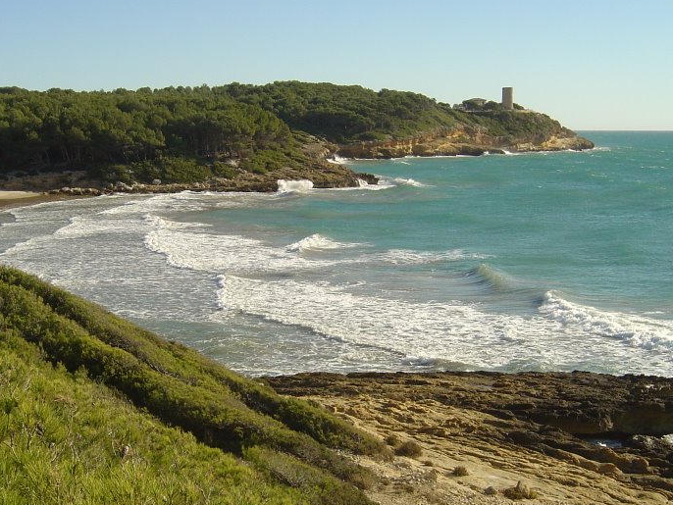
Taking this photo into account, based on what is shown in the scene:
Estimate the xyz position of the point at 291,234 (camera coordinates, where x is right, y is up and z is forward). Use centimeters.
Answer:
(-230, 90, 3934)

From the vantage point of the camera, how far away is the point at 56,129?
65.4m

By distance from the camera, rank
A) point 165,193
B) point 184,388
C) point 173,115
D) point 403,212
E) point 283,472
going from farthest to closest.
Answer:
point 173,115 → point 165,193 → point 403,212 → point 184,388 → point 283,472

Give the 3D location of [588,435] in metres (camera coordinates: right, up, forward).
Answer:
(4.66, -3.40, 14.27)

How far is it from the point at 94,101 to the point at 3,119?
1193cm

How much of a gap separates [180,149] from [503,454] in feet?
204

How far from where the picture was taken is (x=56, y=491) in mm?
4248

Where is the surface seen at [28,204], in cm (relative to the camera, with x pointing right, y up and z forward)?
(-2108, 329, 5200)

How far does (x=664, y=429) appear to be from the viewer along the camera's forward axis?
14.3 m

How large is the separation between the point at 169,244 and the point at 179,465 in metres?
28.4

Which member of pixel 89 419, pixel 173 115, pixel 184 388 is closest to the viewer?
pixel 89 419

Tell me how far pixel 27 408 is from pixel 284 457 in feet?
13.0

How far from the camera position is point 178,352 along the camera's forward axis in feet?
43.9

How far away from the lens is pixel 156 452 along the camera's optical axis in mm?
7595

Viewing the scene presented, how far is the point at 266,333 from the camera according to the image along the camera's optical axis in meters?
20.3

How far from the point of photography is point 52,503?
403 centimetres

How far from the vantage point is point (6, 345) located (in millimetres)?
10195

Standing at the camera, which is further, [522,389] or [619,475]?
[522,389]

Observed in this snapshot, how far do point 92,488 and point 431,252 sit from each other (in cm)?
3038

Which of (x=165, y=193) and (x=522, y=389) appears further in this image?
(x=165, y=193)

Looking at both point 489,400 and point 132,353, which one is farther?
point 489,400

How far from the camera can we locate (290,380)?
53.6 feet

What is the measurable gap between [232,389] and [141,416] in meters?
3.28
